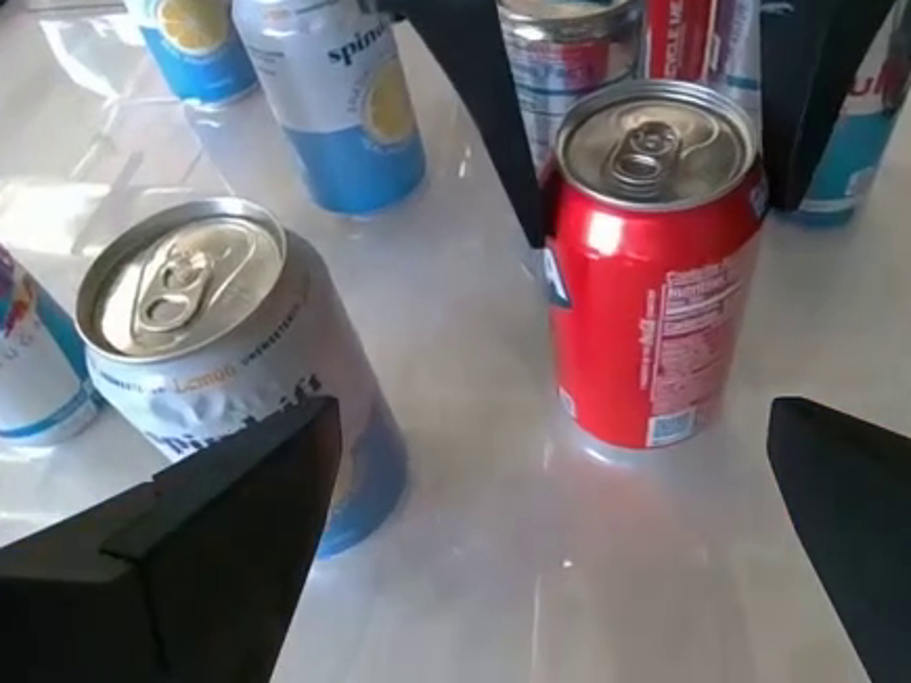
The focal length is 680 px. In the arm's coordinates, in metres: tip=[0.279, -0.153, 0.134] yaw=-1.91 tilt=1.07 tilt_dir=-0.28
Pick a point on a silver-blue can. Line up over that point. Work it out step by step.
Silver-blue can: pixel (216, 350)
Going straight down, the gripper lands at: (581, 664)
Gap right in the image ≈ -0.083 m
Gap up in the image ≈ 0.042 m
Image right, in the arm's axes = (cos(yaw), sin(yaw)) = (cos(-1.91), sin(-1.91)) = (-0.333, -0.943)
Image up, in the arm's axes = (-sin(yaw), cos(yaw)) = (0.943, -0.333)
Move = gap right · image right + gap up · image up = -0.083 · (-0.333, -0.943) + 0.042 · (0.943, -0.333) = (0.067, 0.064) m
New position = tip + move = (0.279, -0.153) + (0.067, 0.064) = (0.346, -0.089) m
Length of the move = √(0.067² + 0.064²) = 0.093 m
Lined up to begin with (within 0.02 m)? 0.093 ≥ 0.02, so no
